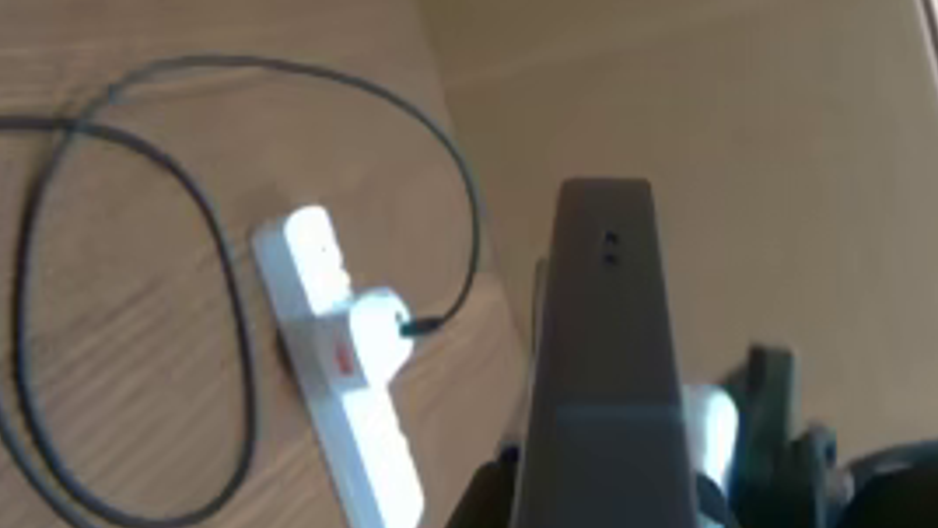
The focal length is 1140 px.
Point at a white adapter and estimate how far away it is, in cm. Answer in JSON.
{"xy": [344, 340], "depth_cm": 63.4}
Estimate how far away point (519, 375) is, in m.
1.030
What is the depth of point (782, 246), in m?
1.008
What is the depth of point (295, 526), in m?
0.615
